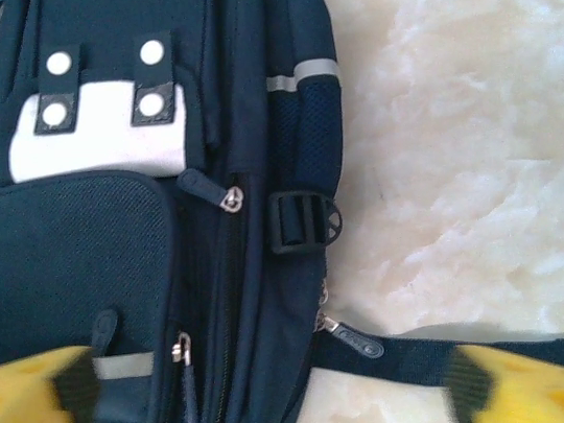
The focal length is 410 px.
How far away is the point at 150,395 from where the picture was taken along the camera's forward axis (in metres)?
0.18

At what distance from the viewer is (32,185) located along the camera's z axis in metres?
0.23

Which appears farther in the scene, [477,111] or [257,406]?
[477,111]

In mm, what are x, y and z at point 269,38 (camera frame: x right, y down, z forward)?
(-8, -110, 259)

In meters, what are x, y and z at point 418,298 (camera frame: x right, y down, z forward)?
(0.079, 0.050, 0.239)

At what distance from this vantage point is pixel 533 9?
26.6cm

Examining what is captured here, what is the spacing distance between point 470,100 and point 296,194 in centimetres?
13.5

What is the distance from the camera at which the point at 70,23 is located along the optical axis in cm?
27.4

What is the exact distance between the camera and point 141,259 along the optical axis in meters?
0.20

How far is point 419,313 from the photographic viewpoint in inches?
9.31

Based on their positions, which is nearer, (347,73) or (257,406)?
(257,406)

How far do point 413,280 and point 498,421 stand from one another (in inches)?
6.76

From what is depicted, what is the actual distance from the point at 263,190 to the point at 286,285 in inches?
2.07

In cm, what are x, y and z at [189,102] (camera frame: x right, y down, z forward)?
(-5.3, -6.2, 23.2)

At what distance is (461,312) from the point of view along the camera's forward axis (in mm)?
230

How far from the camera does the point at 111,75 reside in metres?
0.25

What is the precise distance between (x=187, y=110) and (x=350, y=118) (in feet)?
0.38

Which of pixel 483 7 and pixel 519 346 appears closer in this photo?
pixel 519 346

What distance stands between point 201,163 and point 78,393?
152 mm

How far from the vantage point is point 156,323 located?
19.2 centimetres

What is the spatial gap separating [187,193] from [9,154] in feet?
0.39
